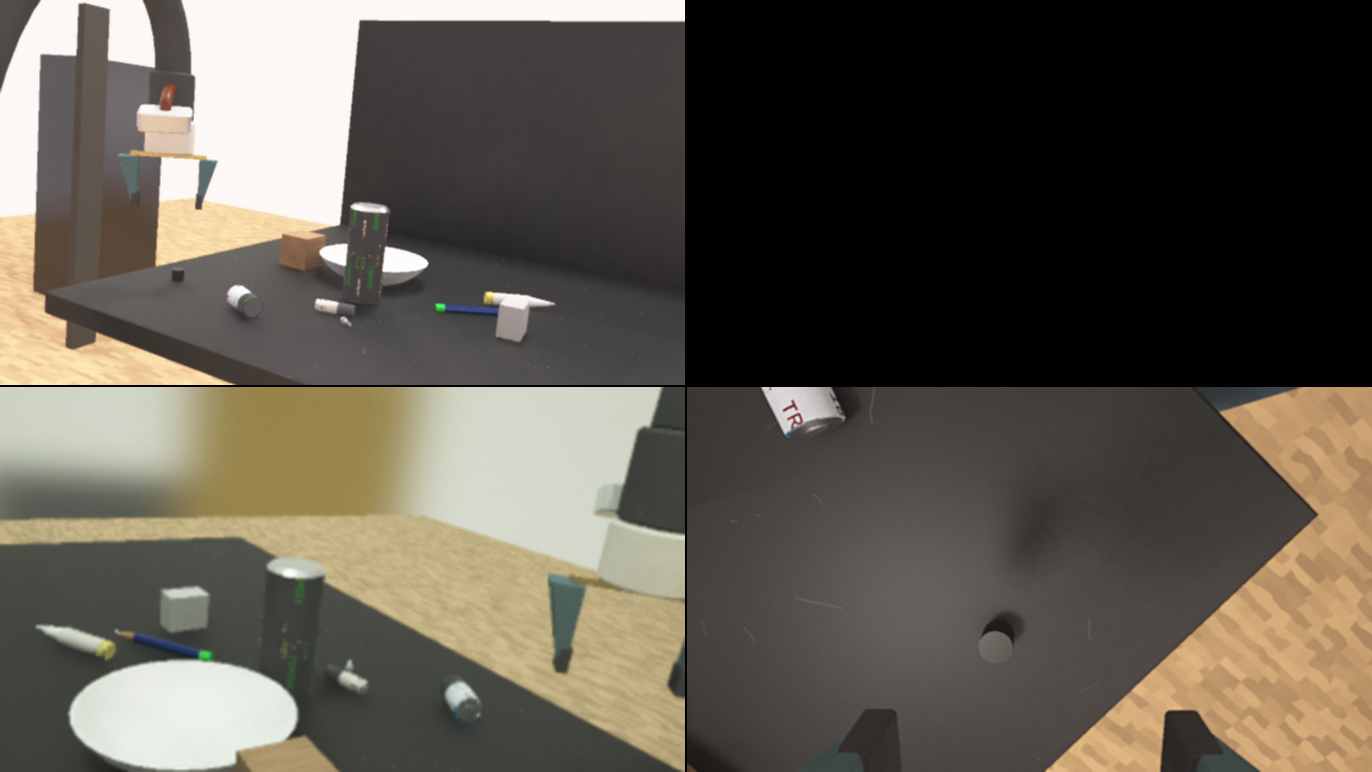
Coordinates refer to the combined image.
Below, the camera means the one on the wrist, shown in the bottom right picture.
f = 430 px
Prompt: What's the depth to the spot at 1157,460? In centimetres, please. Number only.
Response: 20.4

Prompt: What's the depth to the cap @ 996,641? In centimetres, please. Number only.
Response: 21.2

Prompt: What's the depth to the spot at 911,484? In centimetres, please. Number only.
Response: 21.0

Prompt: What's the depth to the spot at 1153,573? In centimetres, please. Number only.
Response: 21.8

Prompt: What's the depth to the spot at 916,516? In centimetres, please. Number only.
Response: 21.4

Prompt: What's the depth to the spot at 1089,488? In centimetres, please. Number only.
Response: 20.8

